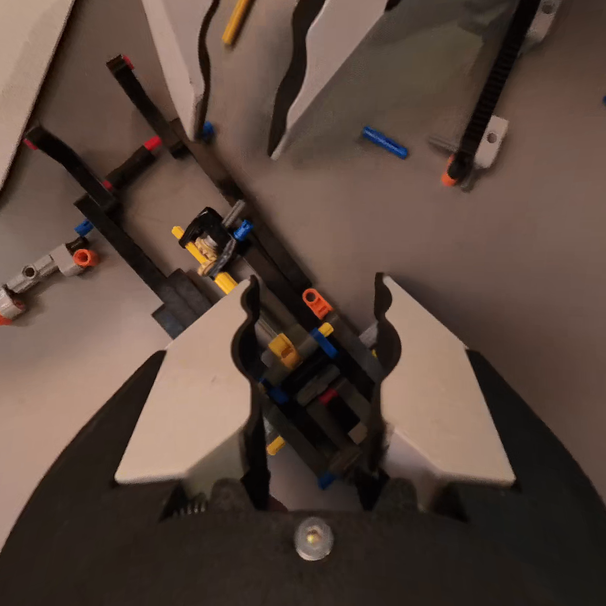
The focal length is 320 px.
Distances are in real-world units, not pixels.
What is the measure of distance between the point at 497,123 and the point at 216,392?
0.162 meters

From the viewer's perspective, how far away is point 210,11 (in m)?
0.099

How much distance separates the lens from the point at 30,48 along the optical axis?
0.556 ft

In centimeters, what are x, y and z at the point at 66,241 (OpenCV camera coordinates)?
(-11.6, -3.0, 16.7)

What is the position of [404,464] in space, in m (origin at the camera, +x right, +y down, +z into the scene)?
(0.021, 0.033, 0.065)

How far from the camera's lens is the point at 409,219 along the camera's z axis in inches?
6.26

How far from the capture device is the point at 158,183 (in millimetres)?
166

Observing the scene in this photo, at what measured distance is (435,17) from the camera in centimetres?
16.4

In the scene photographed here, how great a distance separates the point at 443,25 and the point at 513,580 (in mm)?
218

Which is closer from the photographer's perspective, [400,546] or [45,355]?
[400,546]

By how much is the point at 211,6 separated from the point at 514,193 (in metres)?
0.147

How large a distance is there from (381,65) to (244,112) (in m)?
0.072

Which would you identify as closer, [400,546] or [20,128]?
[400,546]

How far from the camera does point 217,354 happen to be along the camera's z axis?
91 millimetres

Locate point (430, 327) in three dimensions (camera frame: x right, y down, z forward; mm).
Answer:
(40, 8, 98)

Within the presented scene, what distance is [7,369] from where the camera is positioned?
16.4 centimetres

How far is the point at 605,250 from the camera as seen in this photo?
153 millimetres

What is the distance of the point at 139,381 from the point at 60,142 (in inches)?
5.35

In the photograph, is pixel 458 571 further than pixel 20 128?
No

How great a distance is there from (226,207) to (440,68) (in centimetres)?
12.7

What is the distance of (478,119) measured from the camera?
146 mm
